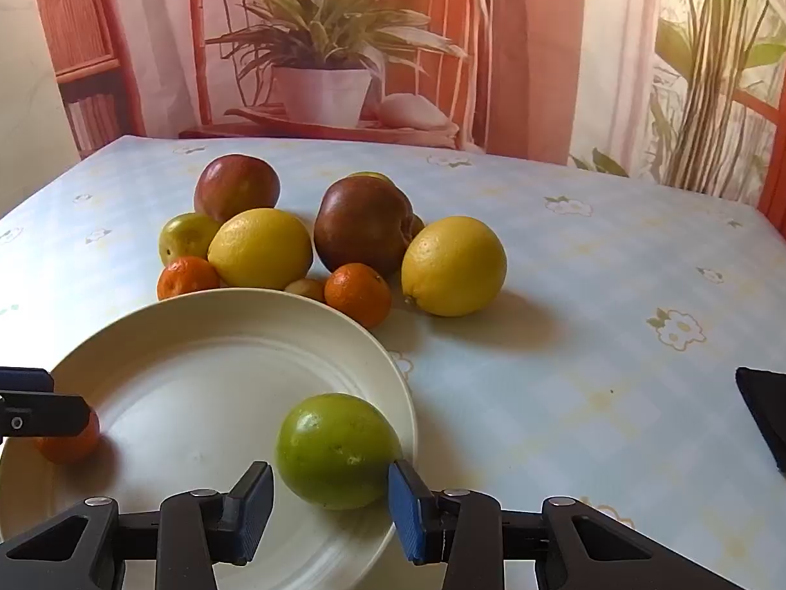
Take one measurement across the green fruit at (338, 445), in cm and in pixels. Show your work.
Real size: about 3.8 cm
Opposite edges: (314, 502), (359, 398)
Apparent size = sqrt((359 - 314)^2 + (502 - 398)^2) = 113 px
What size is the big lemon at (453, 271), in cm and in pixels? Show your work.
Real size: about 5.6 cm
Opposite edges: (453, 216), (453, 315)
Apparent size = 315 - 216 = 99 px
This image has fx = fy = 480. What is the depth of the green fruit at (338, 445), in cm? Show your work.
Depth = focal length * real size / apparent size = 480 * 3.8 / 113 = 16.1 cm
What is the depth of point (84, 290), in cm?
33.3
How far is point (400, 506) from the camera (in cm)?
11.7
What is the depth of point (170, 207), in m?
0.416
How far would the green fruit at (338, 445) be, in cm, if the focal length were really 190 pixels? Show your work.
Depth = focal length * real size / apparent size = 190 * 3.8 / 113 = 6.4 cm
